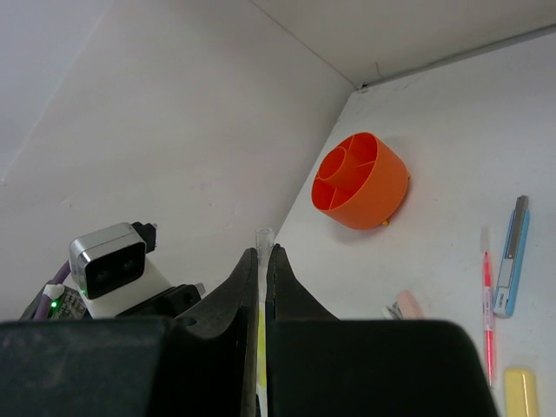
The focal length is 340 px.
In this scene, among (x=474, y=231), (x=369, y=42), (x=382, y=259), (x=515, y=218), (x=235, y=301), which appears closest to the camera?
(x=235, y=301)

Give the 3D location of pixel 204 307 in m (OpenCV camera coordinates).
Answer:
(-0.018, 0.024, 0.084)

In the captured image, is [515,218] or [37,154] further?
[37,154]

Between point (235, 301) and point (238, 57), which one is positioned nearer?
point (235, 301)

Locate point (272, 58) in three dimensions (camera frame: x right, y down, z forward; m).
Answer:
(-0.018, -0.369, 0.828)

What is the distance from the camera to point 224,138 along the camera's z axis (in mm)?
802

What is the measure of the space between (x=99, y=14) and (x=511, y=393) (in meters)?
0.886

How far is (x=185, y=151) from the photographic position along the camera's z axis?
771mm

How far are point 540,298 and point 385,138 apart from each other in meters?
0.409

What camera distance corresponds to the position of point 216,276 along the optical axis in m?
0.826

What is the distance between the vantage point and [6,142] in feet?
2.116

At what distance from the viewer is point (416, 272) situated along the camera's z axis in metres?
0.465

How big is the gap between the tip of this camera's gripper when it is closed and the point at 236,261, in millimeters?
708

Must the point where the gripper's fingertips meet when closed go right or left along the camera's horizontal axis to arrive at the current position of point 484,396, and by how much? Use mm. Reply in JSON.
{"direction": "right", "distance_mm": 23}

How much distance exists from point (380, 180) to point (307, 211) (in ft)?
0.953

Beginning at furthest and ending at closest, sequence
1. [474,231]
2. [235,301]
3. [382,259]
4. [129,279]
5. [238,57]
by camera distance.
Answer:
[238,57] → [382,259] → [474,231] → [129,279] → [235,301]

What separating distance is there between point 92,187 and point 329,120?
586 mm

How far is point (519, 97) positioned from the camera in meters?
0.463

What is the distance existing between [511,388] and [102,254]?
0.364 meters

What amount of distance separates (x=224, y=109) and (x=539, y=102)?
0.593m

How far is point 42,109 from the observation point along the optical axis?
26.05 inches

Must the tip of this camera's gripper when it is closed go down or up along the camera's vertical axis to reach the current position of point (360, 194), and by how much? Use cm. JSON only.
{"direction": "up", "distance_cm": 4.4}

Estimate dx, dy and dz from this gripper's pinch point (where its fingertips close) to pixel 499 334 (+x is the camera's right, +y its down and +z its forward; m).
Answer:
(0.230, 0.108, 0.198)

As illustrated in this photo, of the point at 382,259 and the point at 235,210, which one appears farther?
the point at 235,210

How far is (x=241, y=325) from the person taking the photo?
7.1 cm

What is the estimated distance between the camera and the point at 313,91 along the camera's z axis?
0.876 metres

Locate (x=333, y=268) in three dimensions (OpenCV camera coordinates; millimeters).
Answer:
(95, 102, 613)
